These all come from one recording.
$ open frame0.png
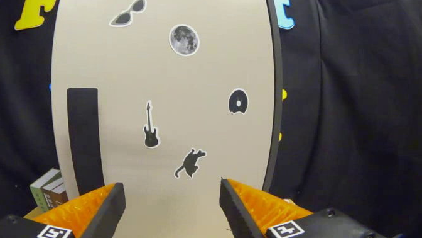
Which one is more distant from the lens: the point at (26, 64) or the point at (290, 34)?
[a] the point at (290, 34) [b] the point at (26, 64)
[a] the point at (290, 34)
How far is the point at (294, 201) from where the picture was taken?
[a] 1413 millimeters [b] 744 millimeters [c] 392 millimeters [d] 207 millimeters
[a] 1413 millimeters
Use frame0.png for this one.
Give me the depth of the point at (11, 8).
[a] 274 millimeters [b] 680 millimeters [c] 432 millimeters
[c] 432 millimeters
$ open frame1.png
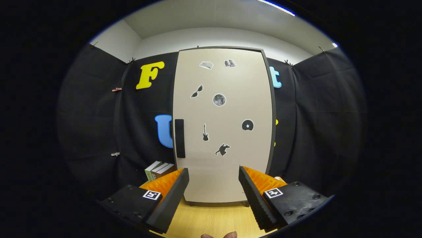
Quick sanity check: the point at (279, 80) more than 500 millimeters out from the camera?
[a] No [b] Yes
[b] Yes
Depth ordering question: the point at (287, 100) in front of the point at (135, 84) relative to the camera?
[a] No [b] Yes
[a] No
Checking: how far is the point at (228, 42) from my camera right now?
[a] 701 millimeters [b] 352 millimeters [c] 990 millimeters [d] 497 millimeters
[c] 990 millimeters
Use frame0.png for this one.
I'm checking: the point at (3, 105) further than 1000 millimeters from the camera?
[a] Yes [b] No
[b] No
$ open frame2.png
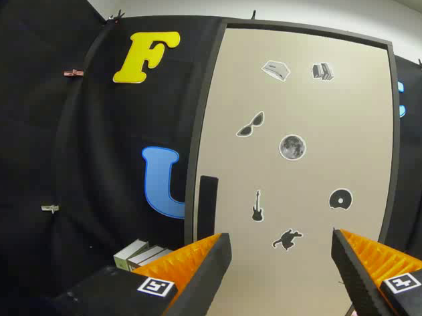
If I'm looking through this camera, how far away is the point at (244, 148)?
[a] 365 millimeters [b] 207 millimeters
[a] 365 millimeters
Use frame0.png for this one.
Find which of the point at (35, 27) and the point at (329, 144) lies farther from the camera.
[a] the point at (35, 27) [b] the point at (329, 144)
[b] the point at (329, 144)
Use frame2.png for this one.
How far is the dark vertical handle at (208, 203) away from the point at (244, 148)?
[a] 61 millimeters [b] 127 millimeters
[b] 127 millimeters
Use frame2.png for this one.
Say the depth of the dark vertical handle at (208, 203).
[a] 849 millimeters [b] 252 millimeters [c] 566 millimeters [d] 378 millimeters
[d] 378 millimeters
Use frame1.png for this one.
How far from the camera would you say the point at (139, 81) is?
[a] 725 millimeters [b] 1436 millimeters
[a] 725 millimeters
